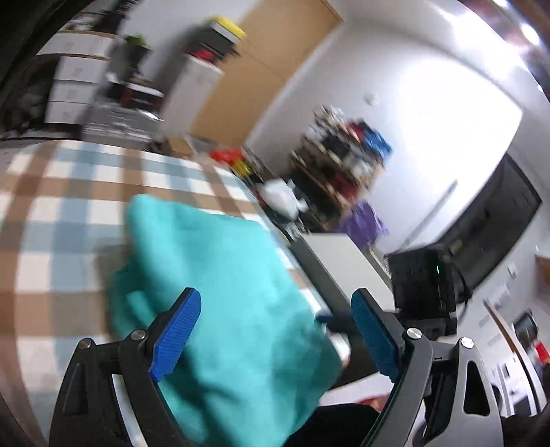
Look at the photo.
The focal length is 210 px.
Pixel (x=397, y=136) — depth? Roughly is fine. 1300 mm
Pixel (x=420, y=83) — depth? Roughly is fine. 1103 mm
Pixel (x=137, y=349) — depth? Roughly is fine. 67 mm
